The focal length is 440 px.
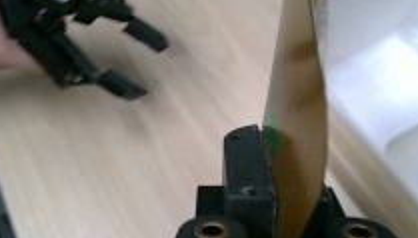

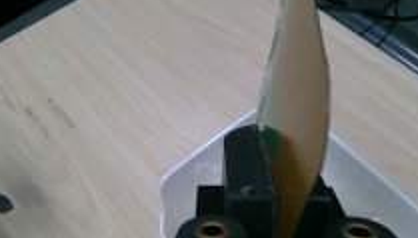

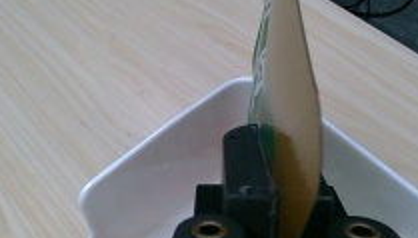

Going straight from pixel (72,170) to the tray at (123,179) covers 11 centimeters.
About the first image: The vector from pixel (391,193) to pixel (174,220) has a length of 17 centimeters.
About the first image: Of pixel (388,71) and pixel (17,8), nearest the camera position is pixel (17,8).
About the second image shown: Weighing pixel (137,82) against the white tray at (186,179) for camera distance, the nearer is the white tray at (186,179).
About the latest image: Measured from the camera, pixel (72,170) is 32 centimeters away.
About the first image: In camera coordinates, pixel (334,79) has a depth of 40 centimeters.
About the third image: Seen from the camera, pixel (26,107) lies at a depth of 35 centimeters.
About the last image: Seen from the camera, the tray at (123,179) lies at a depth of 23 centimeters.
